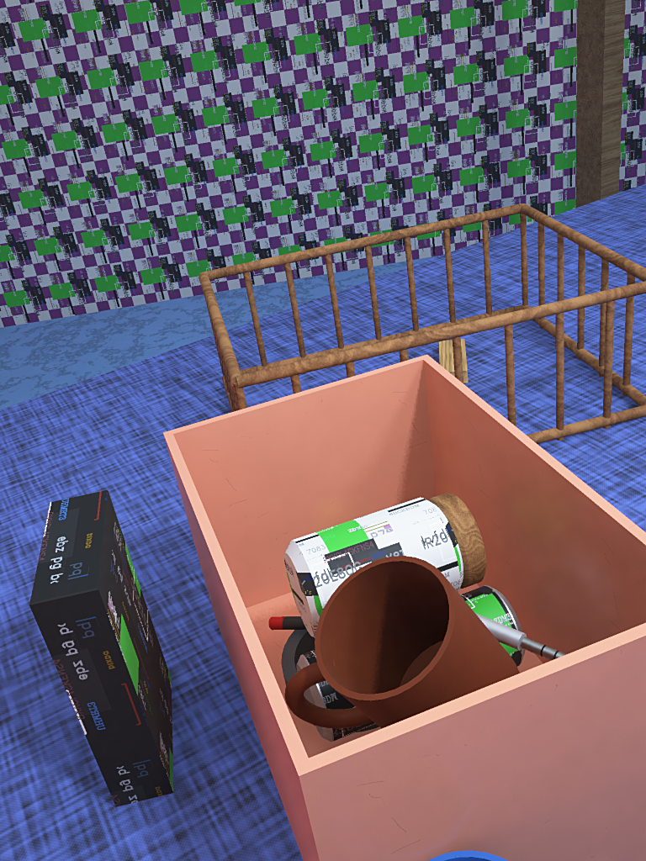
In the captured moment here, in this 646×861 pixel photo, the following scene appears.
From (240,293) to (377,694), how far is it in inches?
125.47

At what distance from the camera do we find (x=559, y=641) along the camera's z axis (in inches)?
20.66

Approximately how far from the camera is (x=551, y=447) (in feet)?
2.584

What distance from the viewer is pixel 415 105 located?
10.504 ft

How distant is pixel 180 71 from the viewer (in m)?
3.083

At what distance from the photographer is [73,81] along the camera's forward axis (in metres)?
3.075

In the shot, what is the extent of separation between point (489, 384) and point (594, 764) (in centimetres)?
57.1

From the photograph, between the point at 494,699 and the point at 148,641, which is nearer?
the point at 494,699

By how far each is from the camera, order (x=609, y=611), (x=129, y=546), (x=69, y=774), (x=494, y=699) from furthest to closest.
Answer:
(x=129, y=546) → (x=69, y=774) → (x=609, y=611) → (x=494, y=699)

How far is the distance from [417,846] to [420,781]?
0.135 ft

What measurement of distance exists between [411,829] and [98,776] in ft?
0.865

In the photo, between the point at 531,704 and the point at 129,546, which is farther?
the point at 129,546

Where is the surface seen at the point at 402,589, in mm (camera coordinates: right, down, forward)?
(42, 85, 443)

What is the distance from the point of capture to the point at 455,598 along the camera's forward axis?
0.392m

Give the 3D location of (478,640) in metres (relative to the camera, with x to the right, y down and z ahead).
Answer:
(0.075, 0.102, 0.401)

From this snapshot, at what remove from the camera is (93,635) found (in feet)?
1.469

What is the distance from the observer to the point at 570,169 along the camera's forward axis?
132.55 inches
